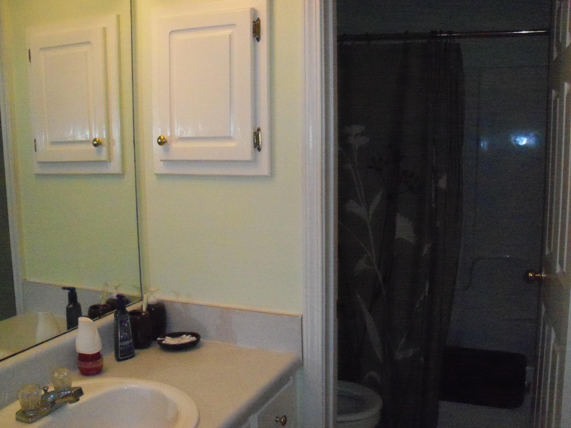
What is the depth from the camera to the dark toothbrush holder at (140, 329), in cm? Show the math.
Edges: (138, 309), (144, 348)
Real span across the line of sight ≈ 12.2 cm
Apparent span = √((144 - 138)² + (348 - 309)²) = 39 px
Focal length ≈ 580 px
Depth = focal length × real span / apparent span = 580 × 12.2 / 39 = 181.4 cm
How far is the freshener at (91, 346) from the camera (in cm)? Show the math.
Edges: (85, 317), (91, 375)
Real span across the line of sight ≈ 15.8 cm
Apparent span = √((91 - 85)² + (375 - 317)²) = 58 px
Depth = focal length × real span / apparent span = 580 × 15.8 / 58 = 158.0 cm
